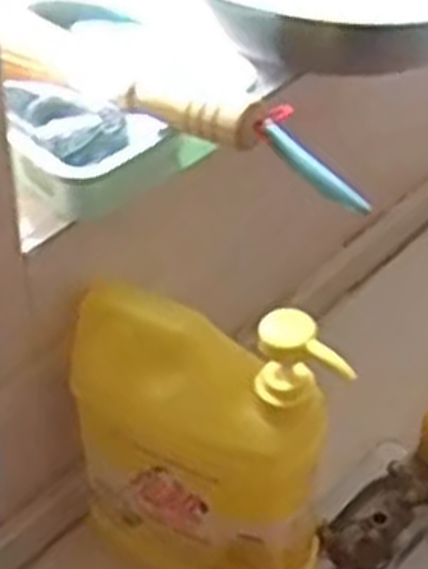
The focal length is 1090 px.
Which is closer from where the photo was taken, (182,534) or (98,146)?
(98,146)

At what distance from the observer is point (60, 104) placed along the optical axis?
59.9cm

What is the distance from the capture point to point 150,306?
1.991ft

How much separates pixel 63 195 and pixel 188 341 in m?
0.104

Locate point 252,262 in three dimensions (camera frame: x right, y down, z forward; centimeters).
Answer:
(3.1, -1.8, 89.7)

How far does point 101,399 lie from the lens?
2.113ft

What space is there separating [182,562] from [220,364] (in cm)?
18.1

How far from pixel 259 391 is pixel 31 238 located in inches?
5.83

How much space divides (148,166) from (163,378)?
11.7 cm

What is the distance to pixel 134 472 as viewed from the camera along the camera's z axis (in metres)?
0.667

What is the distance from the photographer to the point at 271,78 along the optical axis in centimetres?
69.1

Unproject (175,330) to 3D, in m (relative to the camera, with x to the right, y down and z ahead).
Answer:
(-0.021, 0.025, 0.602)

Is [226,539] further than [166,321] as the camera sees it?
Yes

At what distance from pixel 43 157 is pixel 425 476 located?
41.0cm

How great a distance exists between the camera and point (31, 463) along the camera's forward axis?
2.331ft

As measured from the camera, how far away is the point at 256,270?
2.953 feet

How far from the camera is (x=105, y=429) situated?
2.166 ft

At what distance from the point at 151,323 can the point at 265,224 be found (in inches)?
11.81

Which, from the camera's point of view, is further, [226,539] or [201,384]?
[226,539]

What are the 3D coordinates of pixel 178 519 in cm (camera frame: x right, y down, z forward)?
(-2.1, 14.5, 68.3)

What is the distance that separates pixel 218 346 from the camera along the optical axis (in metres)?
0.602
